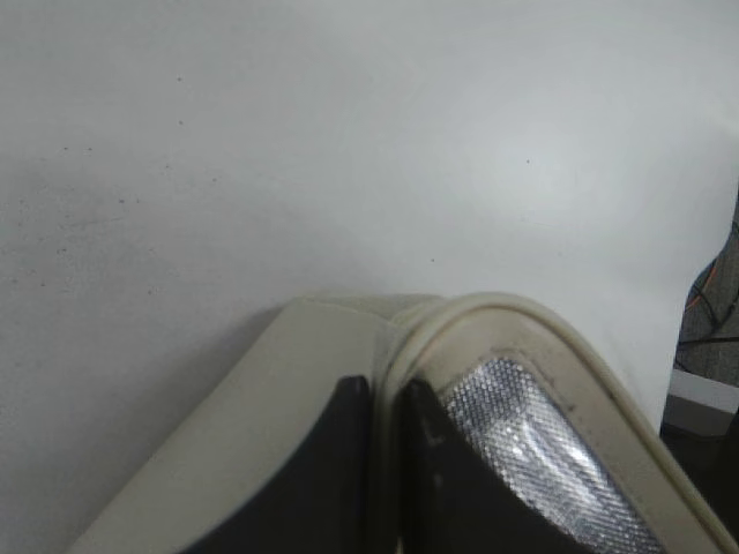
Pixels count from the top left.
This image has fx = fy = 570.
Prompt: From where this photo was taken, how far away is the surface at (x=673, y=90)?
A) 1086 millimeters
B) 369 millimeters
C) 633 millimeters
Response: B)

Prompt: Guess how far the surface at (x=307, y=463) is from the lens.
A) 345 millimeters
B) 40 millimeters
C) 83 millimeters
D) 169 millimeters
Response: C)

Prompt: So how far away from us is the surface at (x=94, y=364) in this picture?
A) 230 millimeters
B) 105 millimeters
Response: A)

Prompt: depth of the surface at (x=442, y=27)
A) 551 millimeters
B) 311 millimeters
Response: B)

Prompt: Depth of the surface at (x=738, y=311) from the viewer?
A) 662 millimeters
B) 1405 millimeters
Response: B)

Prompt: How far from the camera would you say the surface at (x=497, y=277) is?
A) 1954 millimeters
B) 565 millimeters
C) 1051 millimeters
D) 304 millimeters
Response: D)

